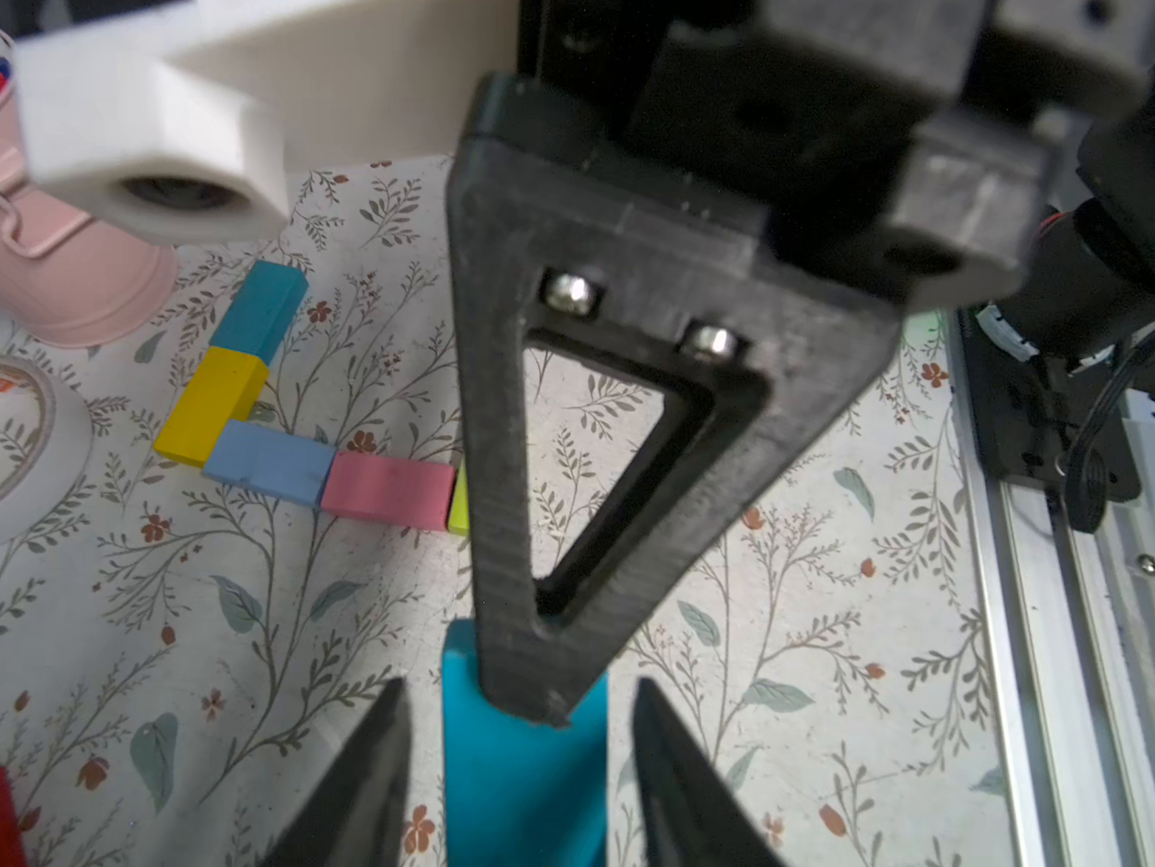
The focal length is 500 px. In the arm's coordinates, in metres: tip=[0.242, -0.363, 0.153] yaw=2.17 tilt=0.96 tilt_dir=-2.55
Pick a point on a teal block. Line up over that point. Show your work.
Teal block: at (522, 788)
Spot straight below the gripper: (518, 703)
Error right in the picture ≈ 0.001 m
Error up in the picture ≈ -0.013 m
Picture right, in the arm's axes = (cos(yaw), sin(yaw)) = (cos(2.17), sin(2.17)) = (-0.564, 0.826)
Picture up, in the arm's axes = (-sin(yaw), cos(yaw)) = (-0.826, -0.564)
Move = error right × picture right + error up × picture up = 0.001 × (-0.564, 0.826) + (-0.013) × (-0.826, -0.564) = (0.010, 0.008) m
Target = tip + move = (0.242, -0.363) + (0.010, 0.008) = (0.252, -0.355) m
Distance to move = √(0.010² + 0.008²) = 0.013 m
Lined up before moving (within 0.02 m)? 0.013 < 0.02, so yes
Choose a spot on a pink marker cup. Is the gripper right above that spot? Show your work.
Pink marker cup: at (1, 233)
Spot straight below the gripper: (518, 703)
Error right in the picture ≈ -0.231 m
Error up in the picture ≈ 0.175 m
Picture right, in the arm's axes = (cos(yaw), sin(yaw)) = (cos(2.17), sin(2.17)) = (-0.564, 0.826)
Picture up, in the arm's axes = (-sin(yaw), cos(yaw)) = (-0.826, -0.564)
Move = error right × picture right + error up × picture up = -0.231 × (-0.564, 0.826) + 0.175 × (-0.826, -0.564) = (-0.014, -0.290) m
Target = tip + move = (0.242, -0.363) + (-0.014, -0.290) = (0.228, -0.653) m
Distance to move = √((-0.014)² + (-0.290)²) = 0.290 m
Lined up (within 0.02 m)? 0.290 ≥ 0.02, so no
